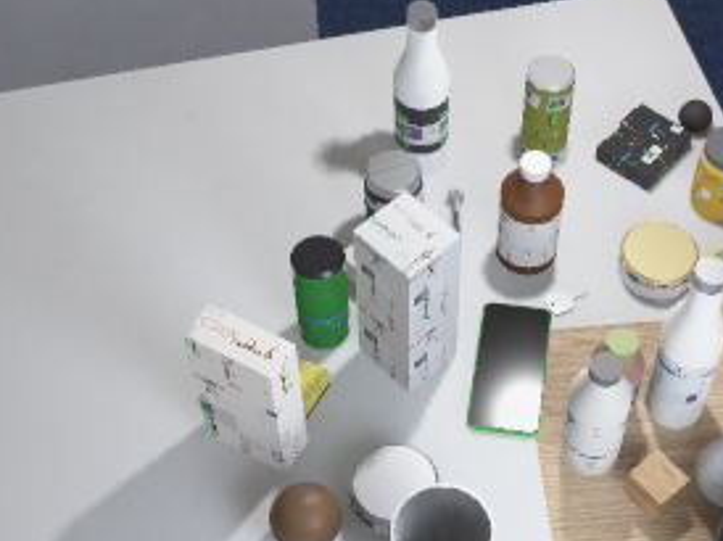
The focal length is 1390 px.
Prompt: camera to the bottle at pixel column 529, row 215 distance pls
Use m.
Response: 1.40m.

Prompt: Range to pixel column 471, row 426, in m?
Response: 1.37m.

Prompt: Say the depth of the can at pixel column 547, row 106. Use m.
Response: 1.48m.

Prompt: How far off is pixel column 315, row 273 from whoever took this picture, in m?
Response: 1.33m.

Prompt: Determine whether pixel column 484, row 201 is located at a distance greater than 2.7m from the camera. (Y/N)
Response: N.

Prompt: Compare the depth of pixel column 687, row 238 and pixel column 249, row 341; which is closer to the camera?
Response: Pixel column 249, row 341.

